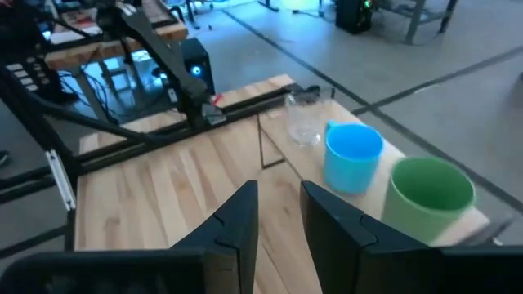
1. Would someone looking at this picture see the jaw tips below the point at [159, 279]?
no
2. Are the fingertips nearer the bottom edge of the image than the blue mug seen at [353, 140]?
yes
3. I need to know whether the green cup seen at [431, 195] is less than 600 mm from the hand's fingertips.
yes
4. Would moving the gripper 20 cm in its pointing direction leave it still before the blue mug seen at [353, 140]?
yes
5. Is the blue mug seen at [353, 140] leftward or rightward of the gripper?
right
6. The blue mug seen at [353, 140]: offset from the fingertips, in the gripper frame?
right by 143 mm / down by 89 mm / forward by 318 mm
